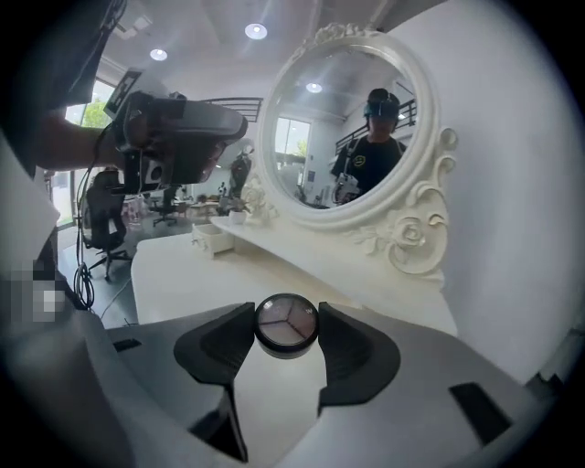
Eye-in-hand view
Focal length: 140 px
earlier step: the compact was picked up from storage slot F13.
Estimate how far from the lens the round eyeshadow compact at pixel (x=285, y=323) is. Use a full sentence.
The estimated depth of the round eyeshadow compact at pixel (x=285, y=323) from the camera is 9.1 cm.
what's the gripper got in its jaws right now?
a small round makeup compact
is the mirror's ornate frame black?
no, the mirror's ornate frame is white.
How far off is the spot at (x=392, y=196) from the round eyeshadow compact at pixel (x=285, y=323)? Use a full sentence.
Measured point to point, the round eyeshadow compact at pixel (x=285, y=323) and the spot at (x=392, y=196) are 30.0 cm apart.
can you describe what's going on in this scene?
a gripper with black fingers is holding a small round compact over a white vanity with an ornate oval mirror. a person wearing a headset and a dark shirt shows up in the reflection. behind it is a bright room with office chairs, desks and ceiling lights.
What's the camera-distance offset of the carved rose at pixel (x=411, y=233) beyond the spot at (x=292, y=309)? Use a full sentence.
In this image, the carved rose at pixel (x=411, y=233) is behind the spot at (x=292, y=309) by roughly 12.9 cm.
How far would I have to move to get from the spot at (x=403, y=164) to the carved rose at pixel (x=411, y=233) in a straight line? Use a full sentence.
From the spot at (x=403, y=164) to the carved rose at pixel (x=411, y=233) it is 14.3 cm.
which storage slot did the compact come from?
slot F13
